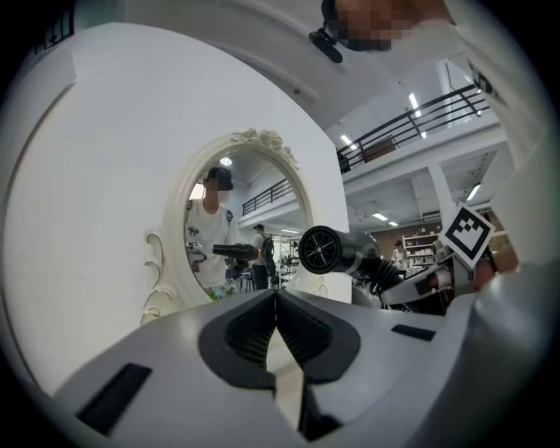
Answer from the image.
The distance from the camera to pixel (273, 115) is 58 cm.
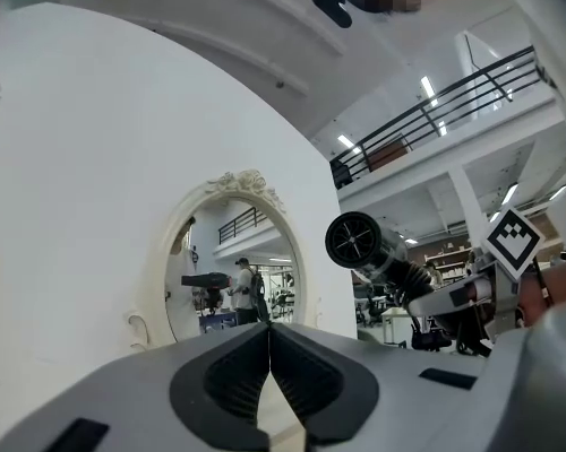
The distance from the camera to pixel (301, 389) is 7 cm.
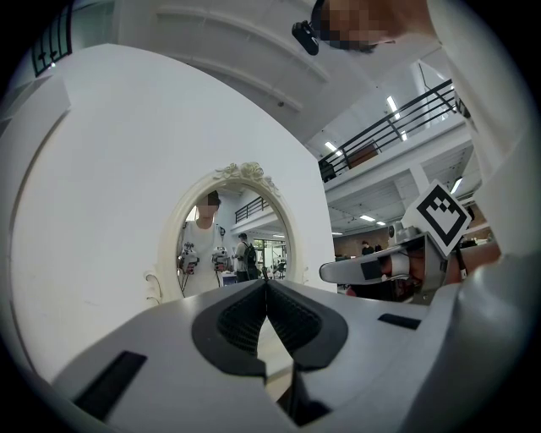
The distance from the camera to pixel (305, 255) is 60 cm.
